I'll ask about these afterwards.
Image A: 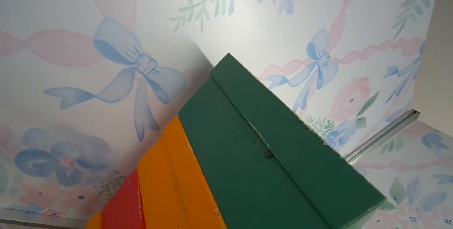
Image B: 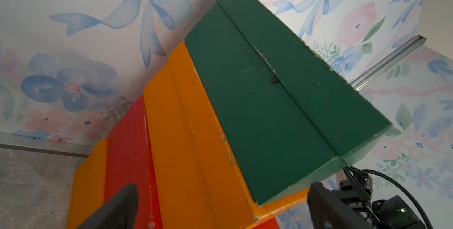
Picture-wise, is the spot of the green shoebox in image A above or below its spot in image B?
below
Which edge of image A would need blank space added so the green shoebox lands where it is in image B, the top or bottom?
bottom
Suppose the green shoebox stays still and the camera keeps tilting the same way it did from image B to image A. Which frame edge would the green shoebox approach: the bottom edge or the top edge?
the bottom edge
